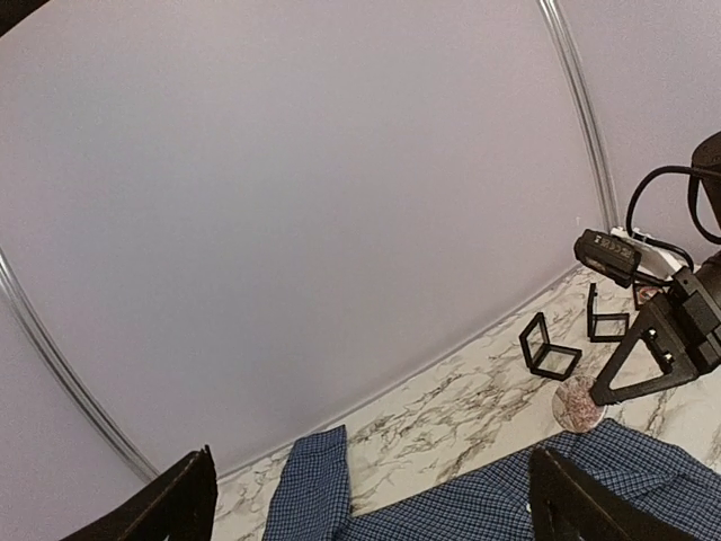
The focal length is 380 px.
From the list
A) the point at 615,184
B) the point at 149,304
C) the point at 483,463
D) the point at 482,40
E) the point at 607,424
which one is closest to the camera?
the point at 607,424

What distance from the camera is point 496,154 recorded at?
694 millimetres

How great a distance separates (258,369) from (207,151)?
38.5 cm

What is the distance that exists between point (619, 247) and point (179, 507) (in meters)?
0.301

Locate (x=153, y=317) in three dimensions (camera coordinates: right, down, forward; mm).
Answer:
(-367, 68, 578)

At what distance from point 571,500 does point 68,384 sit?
0.773 metres

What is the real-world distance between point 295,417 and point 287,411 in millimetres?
21

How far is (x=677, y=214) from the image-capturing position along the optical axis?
24.54 inches

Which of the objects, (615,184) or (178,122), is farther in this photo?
(615,184)

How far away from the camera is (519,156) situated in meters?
0.710

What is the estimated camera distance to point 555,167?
0.743 meters

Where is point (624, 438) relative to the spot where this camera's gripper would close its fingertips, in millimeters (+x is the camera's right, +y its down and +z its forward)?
(323, 151, 283)

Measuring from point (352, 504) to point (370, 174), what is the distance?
531 millimetres

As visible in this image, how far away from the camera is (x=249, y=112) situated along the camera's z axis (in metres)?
0.550

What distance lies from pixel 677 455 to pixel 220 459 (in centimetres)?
77.6

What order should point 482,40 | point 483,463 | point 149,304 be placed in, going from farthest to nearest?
1. point 482,40
2. point 149,304
3. point 483,463

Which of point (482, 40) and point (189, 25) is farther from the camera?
point (482, 40)

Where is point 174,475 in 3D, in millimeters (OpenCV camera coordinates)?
(-47, 48, 76)

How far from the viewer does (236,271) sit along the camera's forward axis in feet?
1.985

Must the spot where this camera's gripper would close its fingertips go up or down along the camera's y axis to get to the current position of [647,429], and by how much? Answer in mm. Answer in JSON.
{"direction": "down", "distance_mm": 148}

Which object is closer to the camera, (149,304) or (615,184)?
(149,304)

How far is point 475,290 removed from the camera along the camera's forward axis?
0.750m

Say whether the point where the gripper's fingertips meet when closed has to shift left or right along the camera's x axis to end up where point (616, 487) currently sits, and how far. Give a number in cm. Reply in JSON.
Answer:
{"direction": "right", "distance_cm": 28.9}

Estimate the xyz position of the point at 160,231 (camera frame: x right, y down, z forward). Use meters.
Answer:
(-0.337, -0.074, 0.552)

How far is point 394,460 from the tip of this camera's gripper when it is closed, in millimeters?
513

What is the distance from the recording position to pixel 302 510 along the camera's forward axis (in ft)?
1.662

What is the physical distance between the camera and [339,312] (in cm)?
67.5
